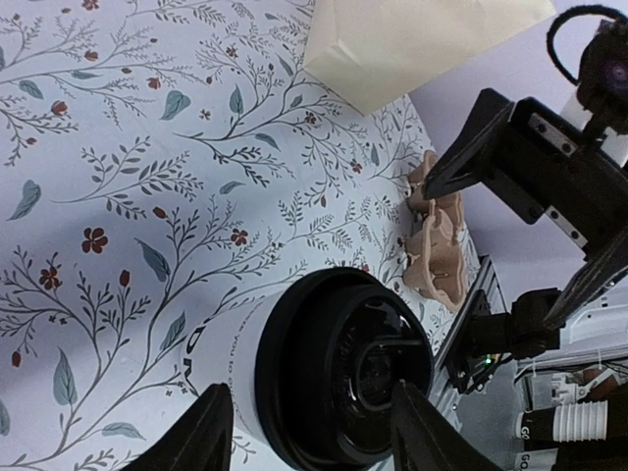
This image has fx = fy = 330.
Please tell me the depth of the spot at (421, 95) as seen from the camera.
Answer: 0.574 metres.
How far away from the viewer does the spot at (580, 184) sit?
Answer: 0.154 metres.
Please determine whether the spot at (564, 219) is closer to the camera than the spot at (398, 219). True or false?
Answer: True.
Along the viewing direction, how far away is the spot at (378, 357)?
Answer: 0.120 metres.
How far back from the lens is the spot at (493, 303)?
Answer: 0.581 metres.
Estimate depth: the spot at (160, 316).
Answer: 0.187 metres.
